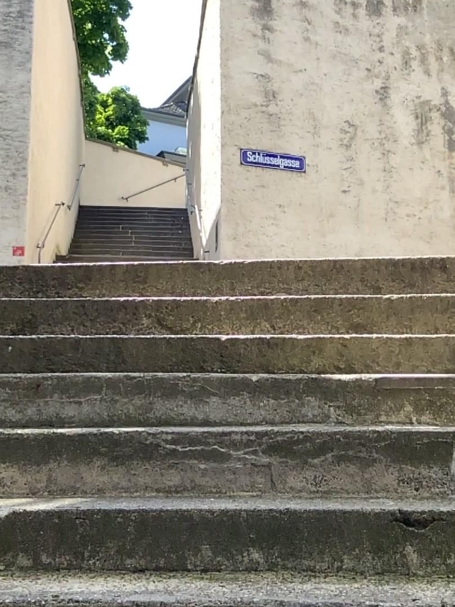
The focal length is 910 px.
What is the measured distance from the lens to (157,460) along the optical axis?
92.6 inches

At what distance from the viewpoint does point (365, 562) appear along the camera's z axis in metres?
1.94

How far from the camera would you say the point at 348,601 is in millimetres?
1802

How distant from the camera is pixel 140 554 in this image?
2.00m

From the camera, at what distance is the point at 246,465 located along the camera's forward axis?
2308 millimetres

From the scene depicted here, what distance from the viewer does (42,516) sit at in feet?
6.93

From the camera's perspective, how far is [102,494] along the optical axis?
2.18 meters

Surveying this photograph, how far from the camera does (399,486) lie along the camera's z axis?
2.18 m
